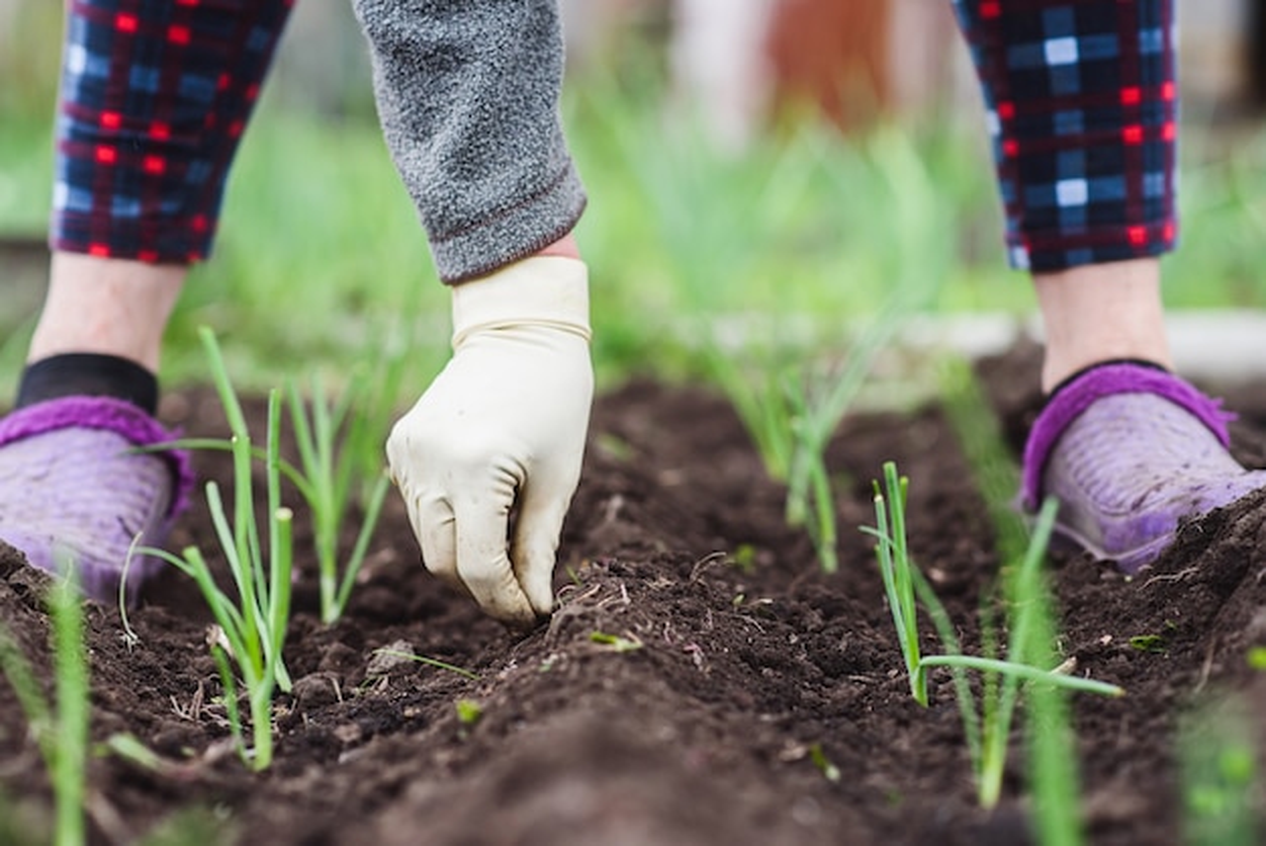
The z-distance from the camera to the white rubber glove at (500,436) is 0.974 m.
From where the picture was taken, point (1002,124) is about 1.214 m away.
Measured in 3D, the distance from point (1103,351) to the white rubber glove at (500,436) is 0.398 m.
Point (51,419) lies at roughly 1.171 m from the camera.
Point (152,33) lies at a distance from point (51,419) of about 0.219 m.
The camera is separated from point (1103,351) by 1.201 m.
